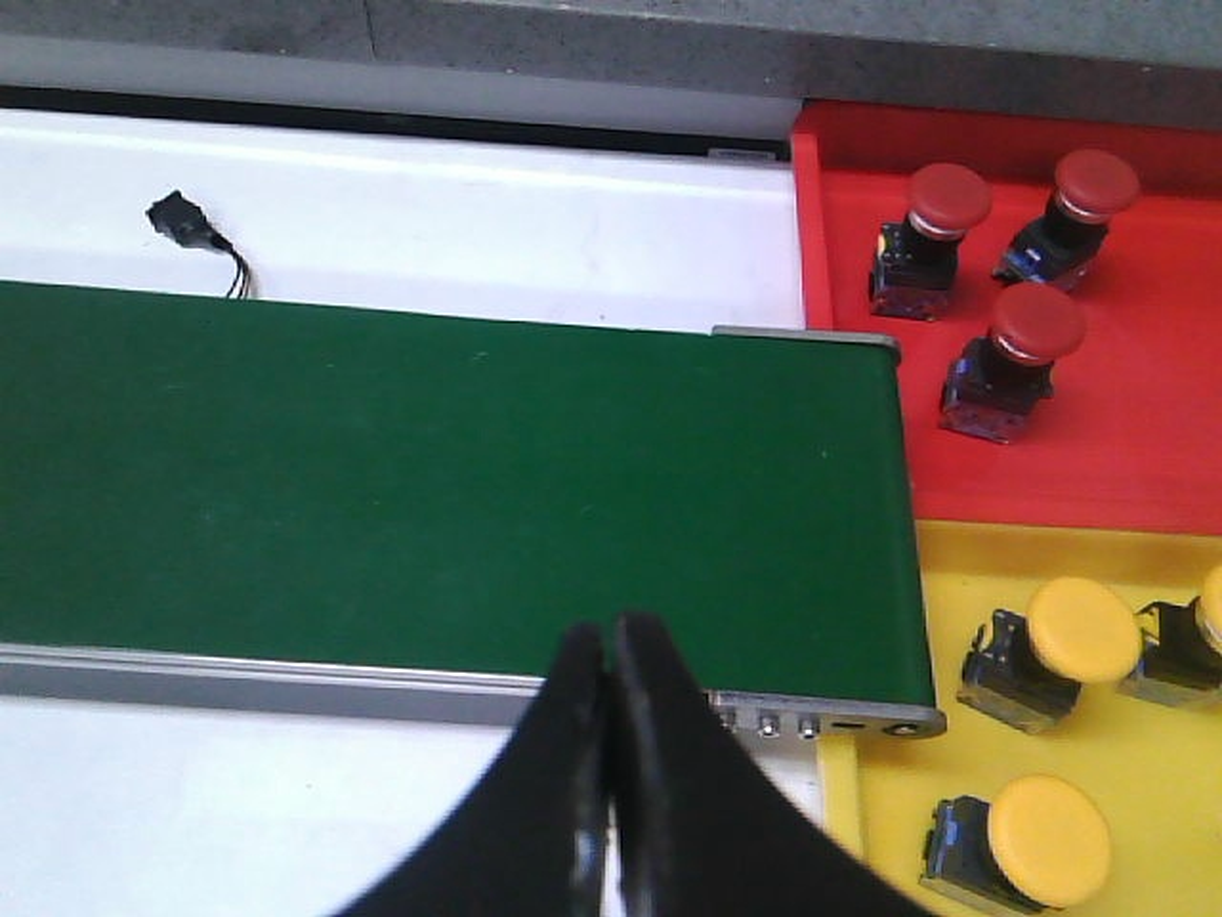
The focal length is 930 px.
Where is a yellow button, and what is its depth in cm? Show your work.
Location: (1051, 841)
Edge pixels: (1010, 880), (1089, 801)
Span in the image = sqrt((1089 - 1010)^2 + (880 - 801)^2) = 112 px
Actual span ≈ 3.5 cm
Depth = focal length * actual span / span in the image = 930 * 3.5 / 112 = 29.1 cm
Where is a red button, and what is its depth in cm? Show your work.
Location: (948, 195)
Edge pixels: (909, 197), (990, 197)
Span in the image = 990 - 909 = 81 px
Actual span ≈ 3.5 cm
Depth = focal length * actual span / span in the image = 930 * 3.5 / 81 = 40.2 cm
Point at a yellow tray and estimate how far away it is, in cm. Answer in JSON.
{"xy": [1148, 763], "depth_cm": 36.9}
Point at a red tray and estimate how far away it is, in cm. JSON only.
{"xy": [1121, 453], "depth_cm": 44.4}
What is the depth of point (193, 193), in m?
0.503
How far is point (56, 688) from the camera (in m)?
0.353
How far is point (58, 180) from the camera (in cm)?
50.4
